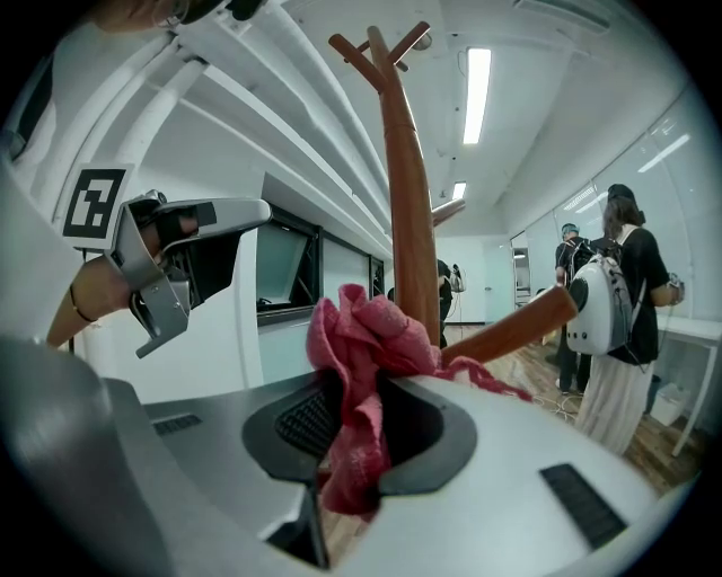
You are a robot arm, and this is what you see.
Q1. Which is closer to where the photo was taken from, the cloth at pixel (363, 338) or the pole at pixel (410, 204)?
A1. It looks like the cloth is nearer.

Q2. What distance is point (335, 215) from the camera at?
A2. About 157.6cm.

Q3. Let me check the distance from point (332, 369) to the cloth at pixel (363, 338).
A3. I'd say 2.7cm.

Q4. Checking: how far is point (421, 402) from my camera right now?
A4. That's 6.5cm.

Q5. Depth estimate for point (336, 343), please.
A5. The depth is 10.1cm.

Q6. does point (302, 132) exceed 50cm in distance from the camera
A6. yes

